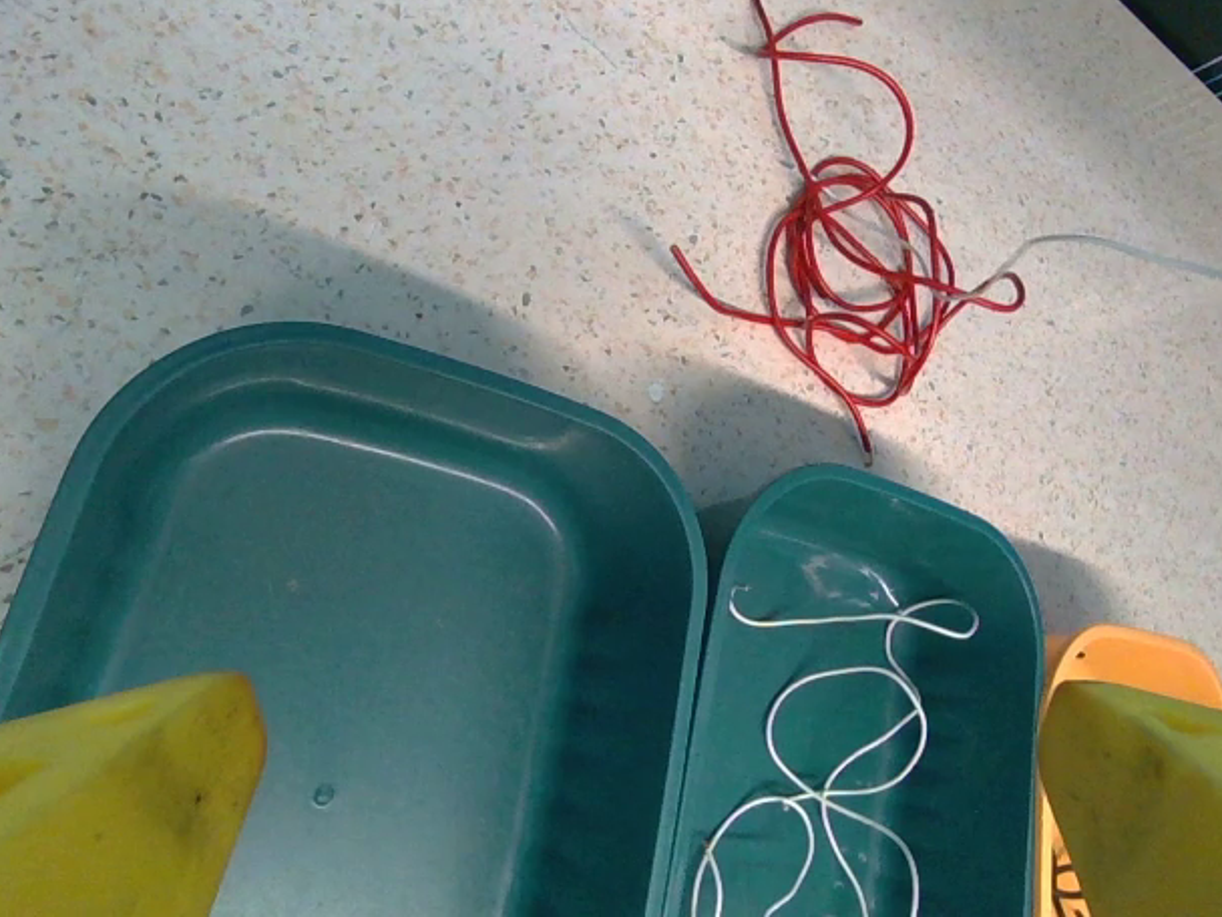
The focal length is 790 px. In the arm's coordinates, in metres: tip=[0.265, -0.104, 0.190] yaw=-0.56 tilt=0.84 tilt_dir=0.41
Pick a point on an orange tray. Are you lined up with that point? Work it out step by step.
Orange tray: pixel (1184, 664)
Spot straight below the gripper: (344, 632)
Offset right in the image ≈ 0.378 m
Offset up in the image ≈ -0.023 m
Image right, in the arm's axes = (cos(yaw), sin(yaw)) = (cos(-0.56), sin(-0.56)) = (0.847, -0.531)
Image up, in the arm's axes = (-sin(yaw), cos(yaw)) = (0.531, 0.847)
Move = offset right · image right + offset up · image up = 0.378 · (0.847, -0.531) + (-0.023) · (0.531, 0.847) = (0.308, -0.220) m
New position = tip + move = (0.265, -0.104) + (0.308, -0.220) = (0.573, -0.324) m
Length of the move = √(0.308² + (-0.220)²) = 0.379 m
Lined up (within 0.02 m)? 0.379 ≥ 0.02, so no
